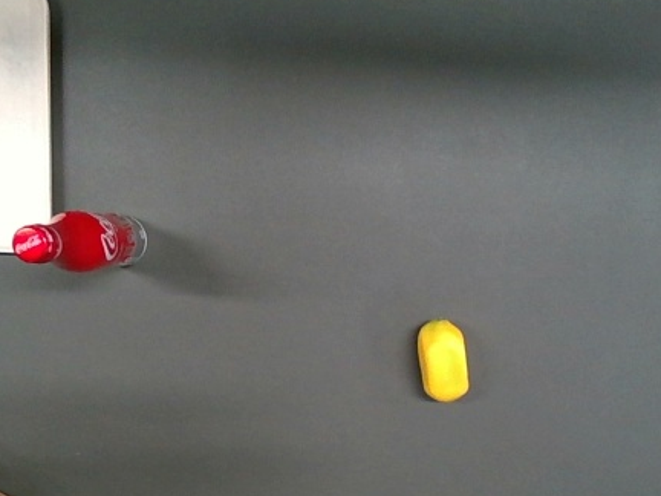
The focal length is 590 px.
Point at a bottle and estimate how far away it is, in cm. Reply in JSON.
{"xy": [78, 241], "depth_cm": 46.2}
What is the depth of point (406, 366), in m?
0.61
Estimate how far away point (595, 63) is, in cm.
57.0
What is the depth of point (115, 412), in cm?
62.5
